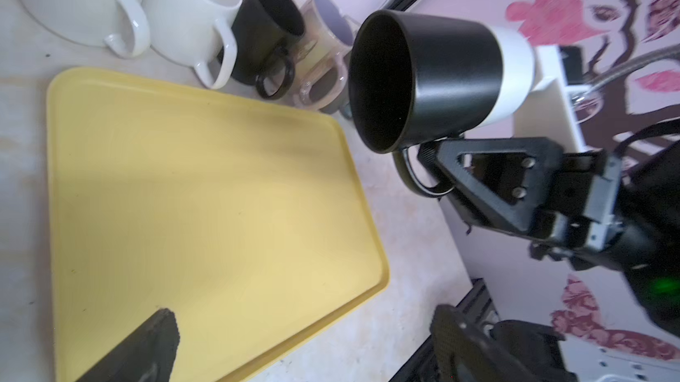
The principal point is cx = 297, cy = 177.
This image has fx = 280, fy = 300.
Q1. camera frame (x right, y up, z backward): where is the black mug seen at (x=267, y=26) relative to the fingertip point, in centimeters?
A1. (-4.0, 20.0, -21.8)

